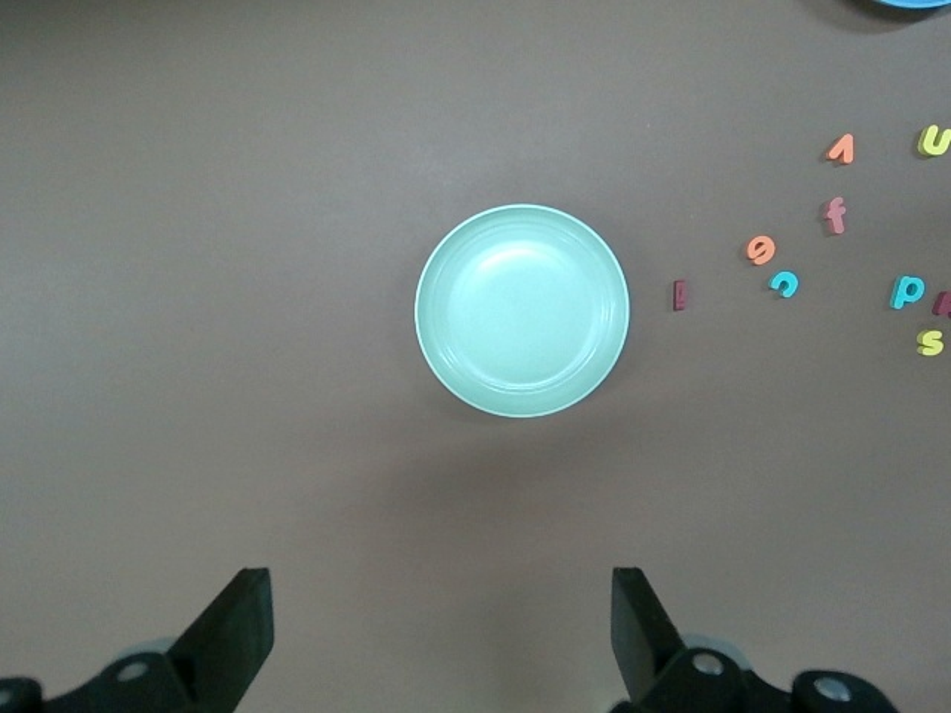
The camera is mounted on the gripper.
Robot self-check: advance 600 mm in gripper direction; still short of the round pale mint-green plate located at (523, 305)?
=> No
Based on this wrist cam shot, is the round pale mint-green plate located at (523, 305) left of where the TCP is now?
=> No
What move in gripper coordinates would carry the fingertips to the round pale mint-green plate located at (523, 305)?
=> Right 51 mm, up 83 mm and forward 394 mm
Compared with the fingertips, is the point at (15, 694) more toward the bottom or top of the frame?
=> Bottom
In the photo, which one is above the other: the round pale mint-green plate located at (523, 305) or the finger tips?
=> The round pale mint-green plate located at (523, 305)
